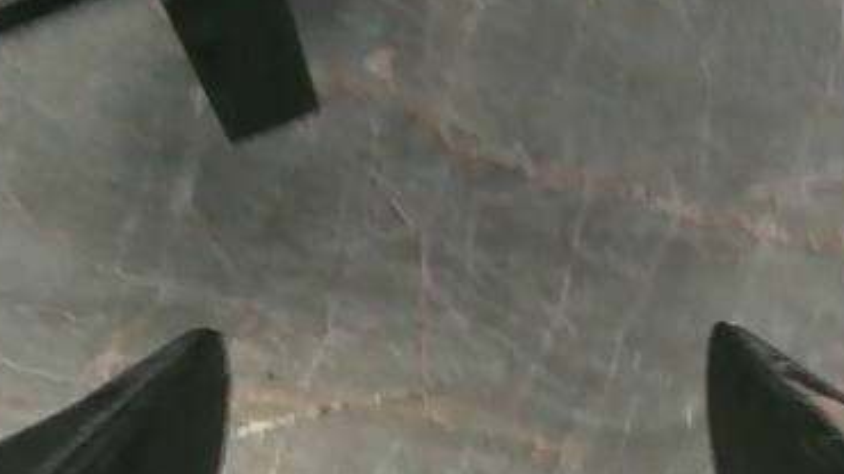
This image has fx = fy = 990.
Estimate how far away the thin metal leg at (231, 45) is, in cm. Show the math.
True size ≈ 1.3 cm
Endpoints: (191, 63), (293, 18)
Size in pixels = sqrt((293 - 191)^2 + (63 - 18)^2) = 111 px
Distance = focal length * true size / size in pixels = 990 * 1.3 / 111 = 11.6 cm
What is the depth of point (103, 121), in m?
0.143
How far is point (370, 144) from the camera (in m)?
0.151
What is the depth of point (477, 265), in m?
0.161
